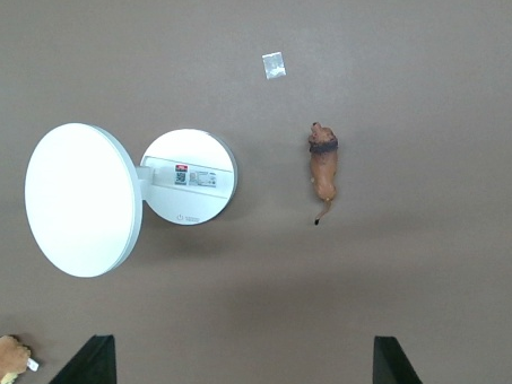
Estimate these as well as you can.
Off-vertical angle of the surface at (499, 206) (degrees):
90
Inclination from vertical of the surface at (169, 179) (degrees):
83
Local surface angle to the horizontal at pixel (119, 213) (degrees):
19
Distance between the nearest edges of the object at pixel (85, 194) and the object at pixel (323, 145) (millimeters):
92
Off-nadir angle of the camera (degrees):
9
